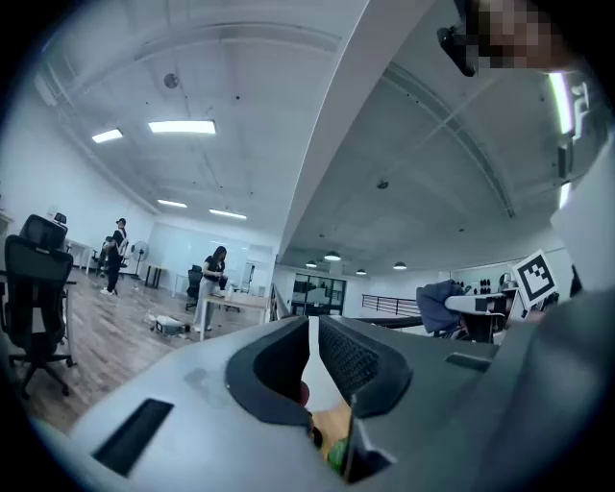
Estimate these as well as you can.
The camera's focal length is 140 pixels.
Prompt: The spot at (381, 124) is how far from the camera? Measure in m. Round it. Number only.
Response: 1.7

Prompt: how far is the spot at (381, 124) from the spot at (299, 112) in real life
Measure in m. Round it. Number only.
Response: 1.3

Prompt: Find the distance between the spot at (319, 192) and the camera. Measure in m. Round it. Number only.
Response: 3.5

Prompt: Which is further off, the spot at (299, 116) or the spot at (383, 199)?
Response: spot at (383, 199)

